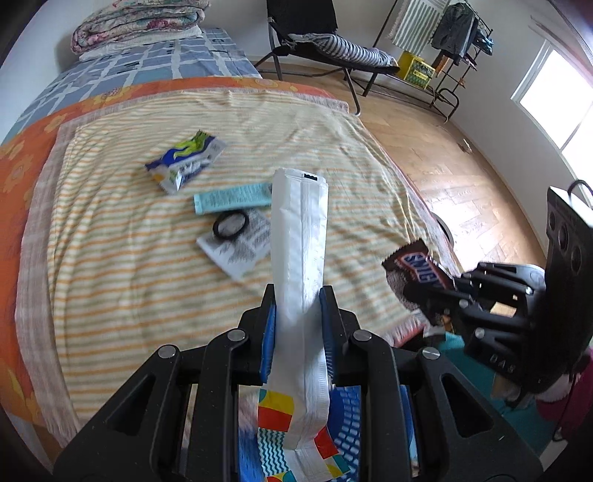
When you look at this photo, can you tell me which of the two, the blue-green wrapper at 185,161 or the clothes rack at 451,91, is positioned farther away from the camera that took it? clothes rack
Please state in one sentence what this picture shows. A black gripper holds a long white packet above a striped cloth with several small packaged items on it, while another black gripper at the right holds a dark snack wrapper.
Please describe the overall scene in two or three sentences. The scene is a bright room with a wooden floor, a window on the right and a bed with folded bedding at the upper left. In the foreground, a surface is covered by a striped cloth with an orange patterned border, on which a few small packets and a black ring-shaped object lie. Two black mechanical grippers are visible, each holding a packaged item.
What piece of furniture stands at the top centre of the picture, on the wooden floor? A black folding chair
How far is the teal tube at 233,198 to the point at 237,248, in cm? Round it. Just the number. 6
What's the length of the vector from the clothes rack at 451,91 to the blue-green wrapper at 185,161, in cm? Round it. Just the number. 310
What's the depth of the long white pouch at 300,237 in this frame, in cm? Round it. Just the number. 12
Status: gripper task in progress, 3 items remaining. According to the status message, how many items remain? 3 items
